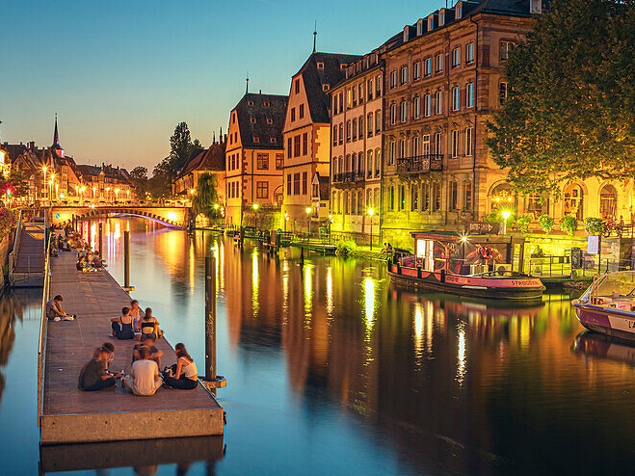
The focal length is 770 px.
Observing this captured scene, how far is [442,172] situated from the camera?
56.7m

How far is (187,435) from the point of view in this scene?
14.0 meters

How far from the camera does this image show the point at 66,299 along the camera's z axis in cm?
3019

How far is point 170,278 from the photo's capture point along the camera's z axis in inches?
1902

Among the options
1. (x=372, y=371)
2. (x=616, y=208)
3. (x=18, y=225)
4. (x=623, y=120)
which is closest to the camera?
(x=372, y=371)

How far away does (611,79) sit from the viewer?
38.6 metres

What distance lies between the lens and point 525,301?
36.6 m

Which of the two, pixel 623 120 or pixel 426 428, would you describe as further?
pixel 623 120

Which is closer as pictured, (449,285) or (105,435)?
(105,435)

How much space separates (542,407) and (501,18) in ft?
130

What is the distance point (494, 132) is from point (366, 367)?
101ft

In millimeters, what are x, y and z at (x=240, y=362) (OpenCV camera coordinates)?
(-2322, 3754, 22945)

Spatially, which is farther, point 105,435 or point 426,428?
point 426,428

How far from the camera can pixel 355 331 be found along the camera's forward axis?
28356 mm

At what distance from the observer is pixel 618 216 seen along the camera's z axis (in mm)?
54378

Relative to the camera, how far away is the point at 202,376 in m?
20.3

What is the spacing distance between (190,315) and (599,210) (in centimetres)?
3315

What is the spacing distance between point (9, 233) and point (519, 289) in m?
36.1

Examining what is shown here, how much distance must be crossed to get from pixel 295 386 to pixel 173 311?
1514cm

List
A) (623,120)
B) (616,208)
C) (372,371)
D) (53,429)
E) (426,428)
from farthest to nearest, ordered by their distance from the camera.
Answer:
1. (616,208)
2. (623,120)
3. (372,371)
4. (426,428)
5. (53,429)

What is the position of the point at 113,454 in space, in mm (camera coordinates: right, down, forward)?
(-3624, 3839, 13344)

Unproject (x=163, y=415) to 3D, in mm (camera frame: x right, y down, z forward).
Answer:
(-2804, 3234, 13758)

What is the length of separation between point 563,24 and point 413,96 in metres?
19.5
